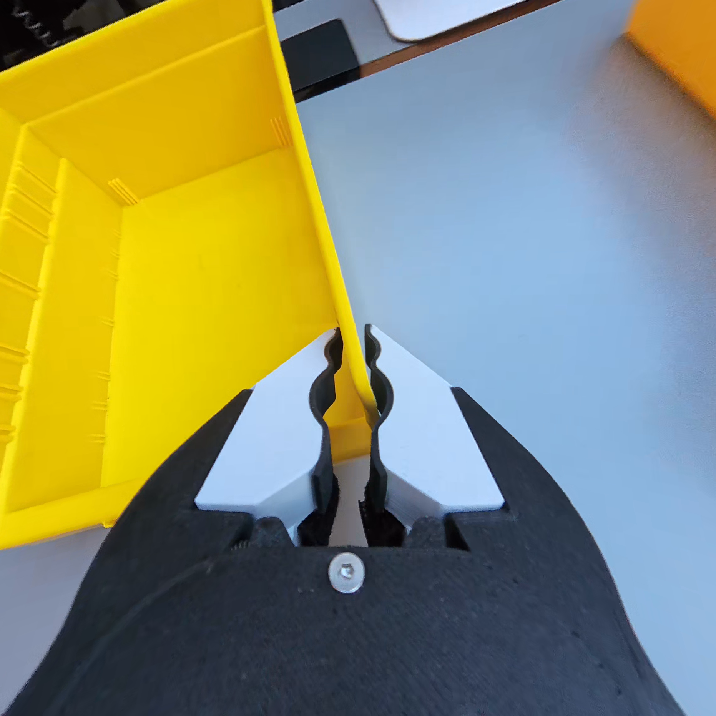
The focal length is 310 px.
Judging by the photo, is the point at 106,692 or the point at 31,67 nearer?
the point at 106,692

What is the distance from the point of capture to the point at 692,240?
187mm

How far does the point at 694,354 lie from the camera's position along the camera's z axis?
6.56 inches

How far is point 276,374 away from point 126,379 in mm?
197

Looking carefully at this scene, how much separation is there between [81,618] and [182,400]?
18.7 cm

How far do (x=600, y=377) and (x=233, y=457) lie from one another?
0.627ft

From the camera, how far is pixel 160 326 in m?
0.241

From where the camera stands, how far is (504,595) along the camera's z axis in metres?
0.048

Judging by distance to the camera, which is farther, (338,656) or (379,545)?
(379,545)

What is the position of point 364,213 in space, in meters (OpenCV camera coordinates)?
(0.005, -0.112, 0.241)

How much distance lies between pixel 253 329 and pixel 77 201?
188 mm

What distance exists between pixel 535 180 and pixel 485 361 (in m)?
0.142

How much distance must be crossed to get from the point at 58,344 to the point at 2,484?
88 millimetres

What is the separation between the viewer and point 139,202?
29.3 centimetres

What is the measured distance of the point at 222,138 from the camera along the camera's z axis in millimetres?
266

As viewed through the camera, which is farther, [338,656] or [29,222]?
[29,222]

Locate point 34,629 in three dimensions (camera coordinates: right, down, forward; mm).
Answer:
(-195, 163, 186)

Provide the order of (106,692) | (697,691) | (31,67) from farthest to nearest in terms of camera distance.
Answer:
1. (31,67)
2. (697,691)
3. (106,692)

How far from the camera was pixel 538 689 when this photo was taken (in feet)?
0.129

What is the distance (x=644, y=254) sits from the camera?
190mm

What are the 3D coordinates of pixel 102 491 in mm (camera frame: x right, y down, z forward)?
(-128, 67, 154)

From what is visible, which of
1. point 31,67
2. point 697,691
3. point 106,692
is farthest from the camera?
point 31,67

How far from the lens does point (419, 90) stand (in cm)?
27.6
